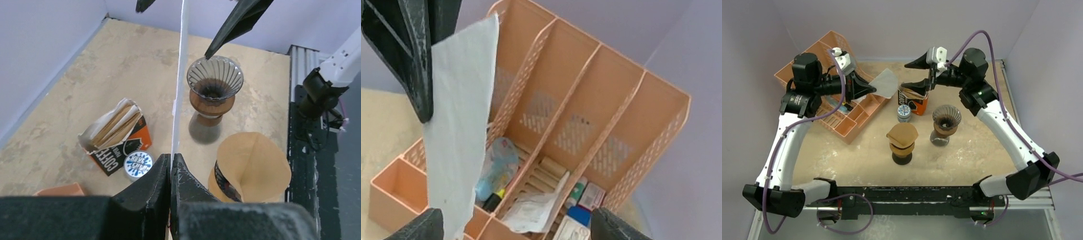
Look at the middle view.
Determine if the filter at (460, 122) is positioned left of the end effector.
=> Yes.
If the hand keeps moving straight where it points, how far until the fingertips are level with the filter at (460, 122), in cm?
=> 4.5 centimeters.
